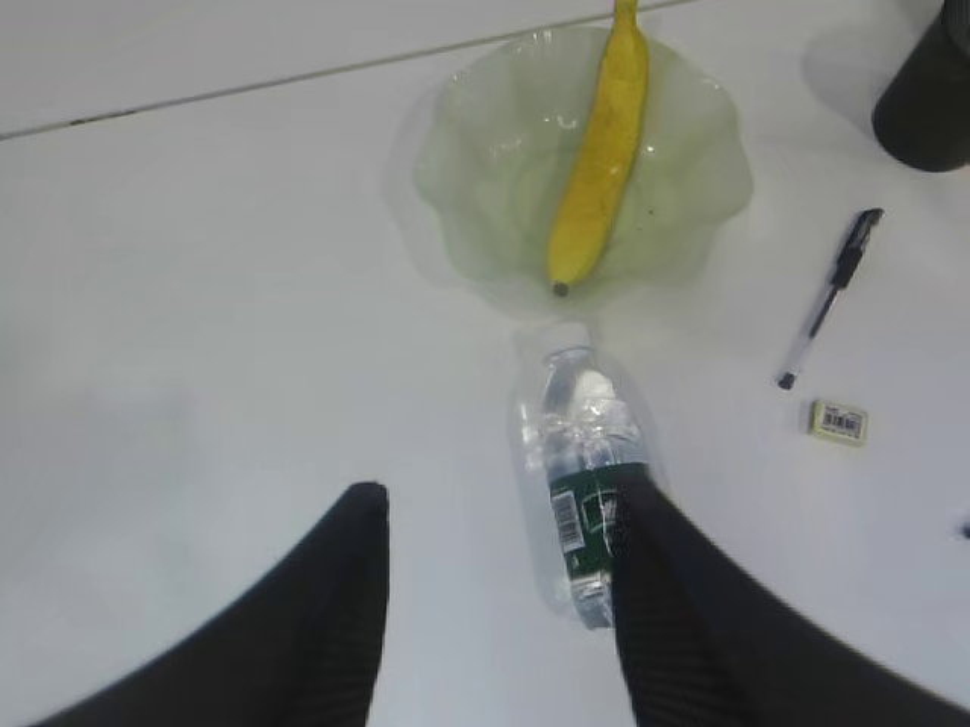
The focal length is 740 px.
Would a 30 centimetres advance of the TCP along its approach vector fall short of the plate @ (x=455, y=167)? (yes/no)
Yes
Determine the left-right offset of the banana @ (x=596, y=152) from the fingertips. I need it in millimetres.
It comes to 70 millimetres to the right.
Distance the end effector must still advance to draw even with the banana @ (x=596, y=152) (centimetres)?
Estimated 42.3 centimetres.
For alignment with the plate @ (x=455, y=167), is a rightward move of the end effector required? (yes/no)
No
